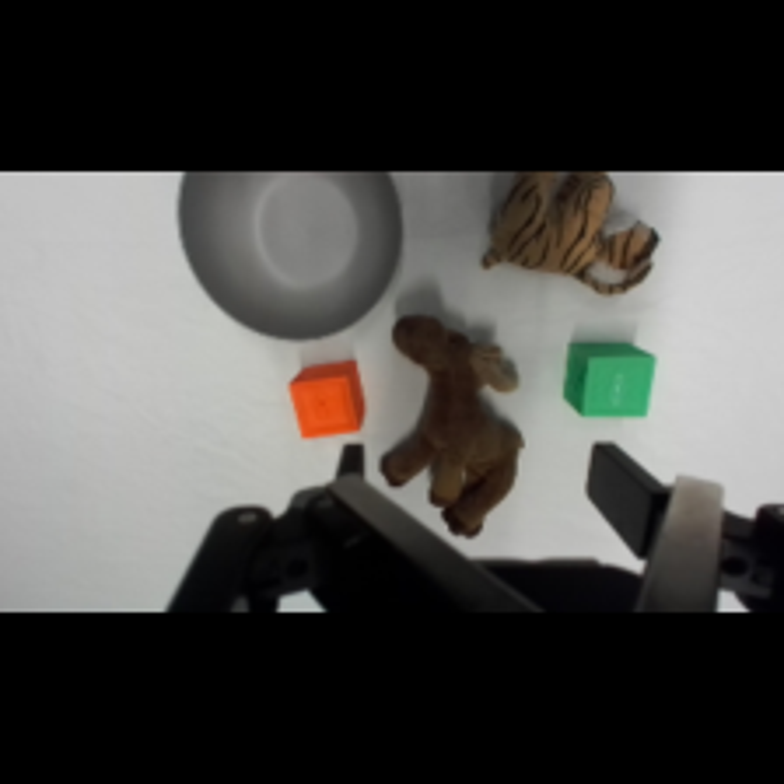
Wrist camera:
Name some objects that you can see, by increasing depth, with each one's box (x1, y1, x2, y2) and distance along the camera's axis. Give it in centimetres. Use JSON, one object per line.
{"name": "tiger plush toy", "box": [483, 172, 662, 294], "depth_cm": 31.8}
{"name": "green cube", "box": [564, 343, 658, 416], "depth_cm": 36.2}
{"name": "brown plush moose", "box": [382, 318, 525, 539], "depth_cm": 37.9}
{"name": "orange cube", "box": [290, 360, 364, 438], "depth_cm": 38.0}
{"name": "gray bowl", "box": [178, 172, 402, 340], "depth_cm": 38.8}

